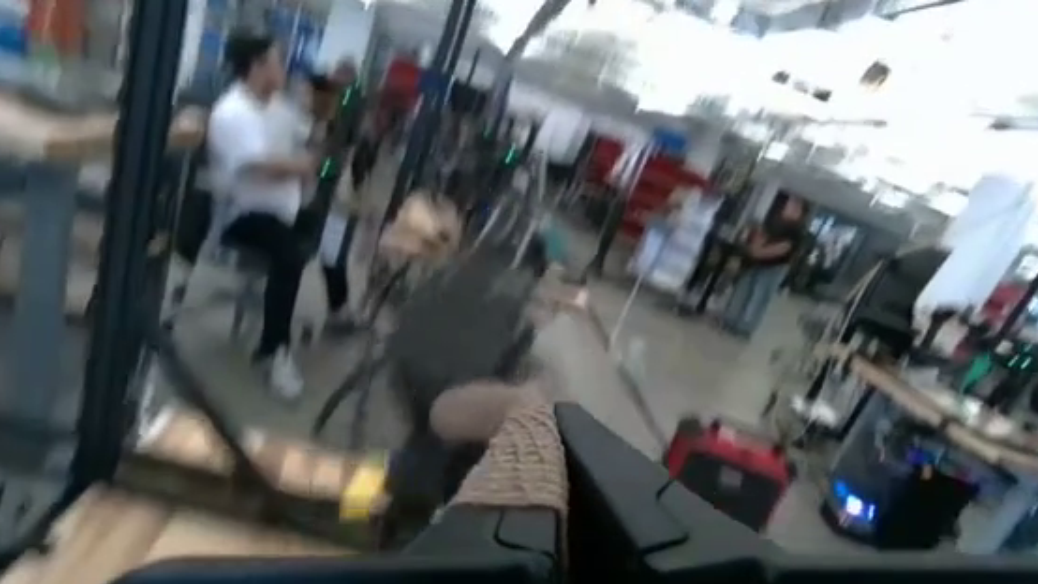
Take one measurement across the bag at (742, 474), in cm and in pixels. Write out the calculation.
Physical span ≈ 50.4 cm
Edge pixels: (673, 440), (782, 494)
Apparent span = √((782 − 673)² + (494 − 440)²) = 122 px
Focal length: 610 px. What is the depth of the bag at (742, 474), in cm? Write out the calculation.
Depth = focal length × physical span ÷ apparent span = 610 × 50.4 ÷ 122 = 252.0 cm
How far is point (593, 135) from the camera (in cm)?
436.8
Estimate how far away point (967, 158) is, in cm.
407.0
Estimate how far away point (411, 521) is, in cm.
74.3
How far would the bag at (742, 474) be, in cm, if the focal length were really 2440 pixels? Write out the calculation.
Depth = focal length × physical span ÷ apparent span = 2440 × 50.4 ÷ 122 = 1008.0 cm
